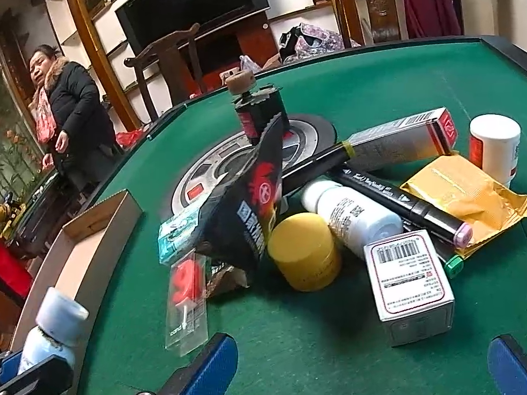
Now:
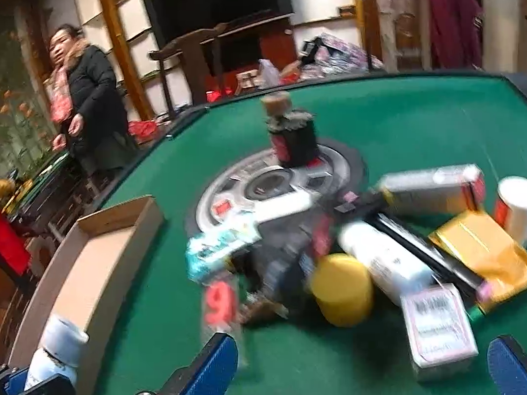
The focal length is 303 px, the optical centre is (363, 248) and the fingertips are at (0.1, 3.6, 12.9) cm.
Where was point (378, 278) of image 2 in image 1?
[340, 231]
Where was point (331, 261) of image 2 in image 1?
[290, 219]
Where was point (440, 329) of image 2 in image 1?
[408, 277]
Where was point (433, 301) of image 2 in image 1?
[400, 247]
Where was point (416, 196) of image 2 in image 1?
[382, 146]
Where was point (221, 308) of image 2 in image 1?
[186, 286]
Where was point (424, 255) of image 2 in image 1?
[391, 203]
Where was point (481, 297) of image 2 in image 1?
[459, 241]
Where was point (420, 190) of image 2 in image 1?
[384, 138]
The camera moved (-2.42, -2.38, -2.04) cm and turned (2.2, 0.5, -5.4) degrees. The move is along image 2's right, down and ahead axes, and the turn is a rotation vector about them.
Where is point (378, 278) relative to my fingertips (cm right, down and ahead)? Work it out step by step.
In image 1: (340, 231)
Lens distortion: small
Corrected for the turn = (340, 231) rotated by (-2.2, -0.5, 5.4) degrees = (339, 240)
Shift in x = 339 − 378 = -39 px
Pixels from centre = 339 − 363 = -24 px
Depth = (focal length × move right − pixels from centre × move ahead) ÷ shift = (303 × (-2.42) − (-24) × (-2.04)) ÷ (-39) = (-733.26 − 48.96) ÷ (-39) = -782.22 ÷ (-39) = 20.1 cm
Right of the camera = (x − centre x) × depth ÷ focal length = (378 − 363) × 20.1 ÷ 303 = 1.0 cm
Down from the camera = (y − centre y) × depth ÷ focal length = (278 − 248) × 20.1 ÷ 303 = 2.0 cm
From the fingertips = (right, down, depth) − fingertips = (1.0, 2.0, 20.1) − (0.1, 3.6, 12.9) = (0.9, -1.6, 7.2) cm
Would the fingertips close on that exact spot? no
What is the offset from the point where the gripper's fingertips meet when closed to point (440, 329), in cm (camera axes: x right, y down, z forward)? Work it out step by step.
In image 1: (408, 277)
Lens distortion: too large to triangulate
Estimated depth ≈ 15.8 cm
Right of the camera ≈ 4.2 cm
Down from the camera ≈ 4.4 cm
From the fingertips = (right, down, depth) − fingertips = (4.2, 4.4, 15.8) − (0.1, 3.6, 12.9) = (4.1, 0.8, 2.9) cm
Would the fingertips close on that exact spot? no
